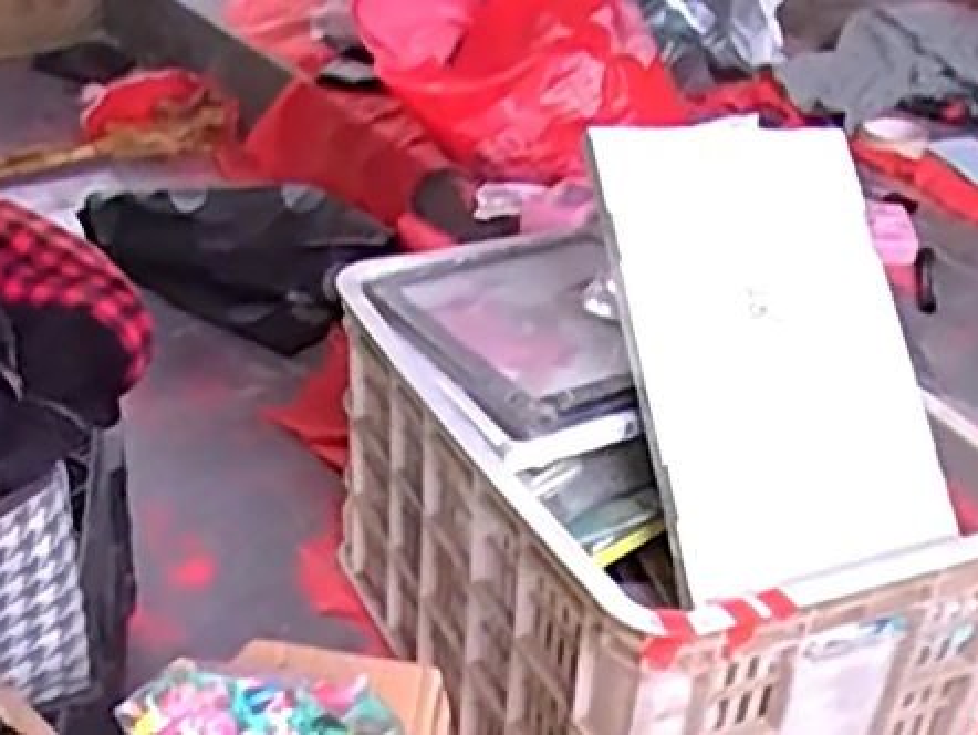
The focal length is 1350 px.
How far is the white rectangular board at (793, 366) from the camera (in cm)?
94.5
